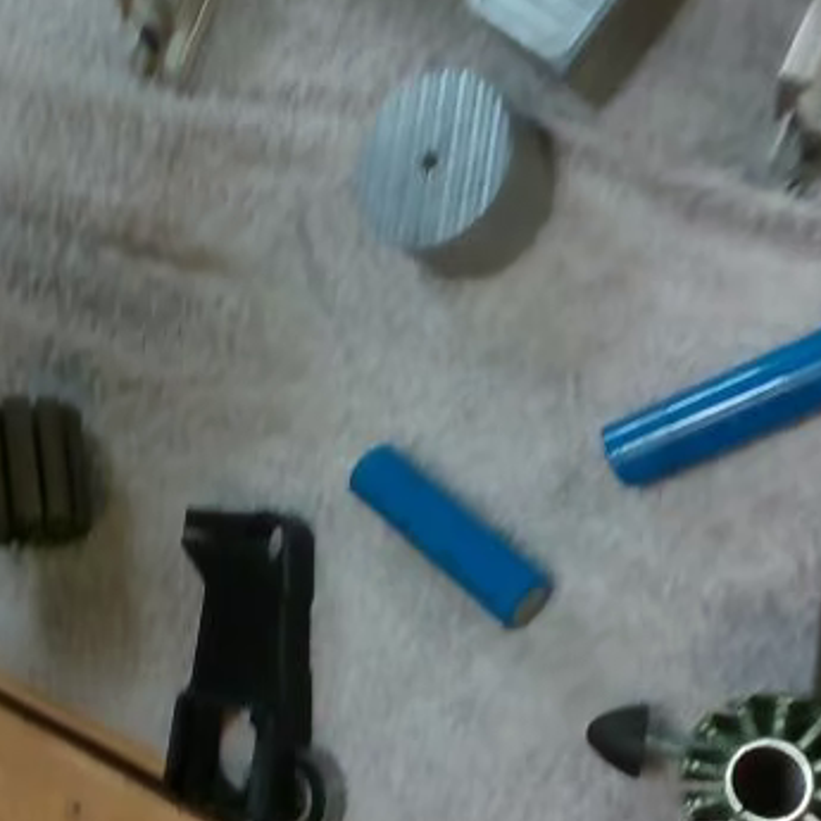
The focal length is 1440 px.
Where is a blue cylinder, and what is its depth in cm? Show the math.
Pixel: (817, 372)
Edges: (721, 373), (751, 441)
Size in pixels = sqrt((751 - 721)**2 + (441 - 373)**2) = 74 px
Real size ~ 1.8 cm
Distance = focal length * real size / size in pixels = 1440 * 1.8 / 74 = 35.0 cm
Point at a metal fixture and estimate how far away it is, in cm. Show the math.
Pixel: (453, 177)
Edges: (373, 127), (542, 220)
Size in pixels = sqrt((542 - 373)**2 + (220 - 127)**2) = 193 px
Real size ~ 5.4 cm
Distance = focal length * real size / size in pixels = 1440 * 5.4 / 193 = 40.3 cm
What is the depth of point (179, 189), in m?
0.477
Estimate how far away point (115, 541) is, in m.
0.473
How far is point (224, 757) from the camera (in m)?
0.437
